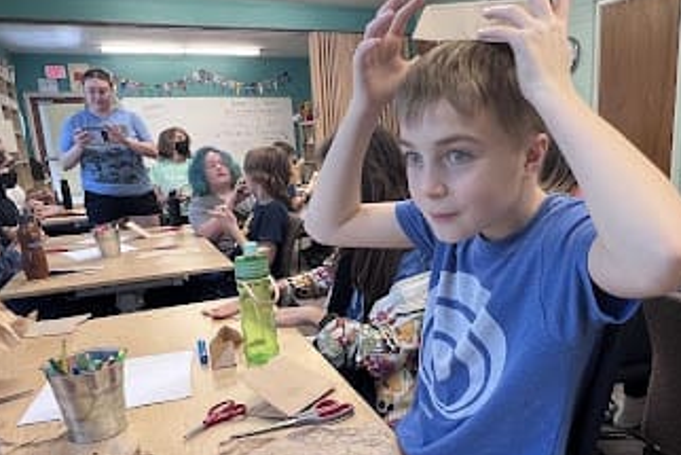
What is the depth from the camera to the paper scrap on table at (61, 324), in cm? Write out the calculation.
Edges: (26, 327), (90, 318)
Physical size across the line of sight ≈ 17.0 cm
Apparent size = √((90 − 26)² + (327 − 318)²) = 65 px
Focal length ≈ 600 px
Distance = focal length × physical size ÷ apparent size = 600 × 17.0 ÷ 65 = 156.9 cm
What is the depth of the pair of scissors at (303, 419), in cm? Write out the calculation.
Edges: (231, 436), (353, 414)
Physical size across the line of sight ≈ 20.4 cm
Apparent size = √((353 − 231)² + (436 − 414)²) = 124 px
Distance = focal length × physical size ÷ apparent size = 600 × 20.4 ÷ 124 = 98.7 cm
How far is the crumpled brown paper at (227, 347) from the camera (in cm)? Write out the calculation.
Edges: (225, 325), (225, 369)
Physical size across the line of sight ≈ 9.3 cm
Apparent size = 369 − 325 = 44 px
Distance = focal length × physical size ÷ apparent size = 600 × 9.3 ÷ 44 = 126.8 cm
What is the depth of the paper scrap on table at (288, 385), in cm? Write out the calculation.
Edges: (242, 372), (334, 387)
Physical size across the line of sight ≈ 16.7 cm
Apparent size = √((334 − 242)² + (387 − 372)²) = 93 px
Distance = focal length × physical size ÷ apparent size = 600 × 16.7 ÷ 93 = 107.7 cm
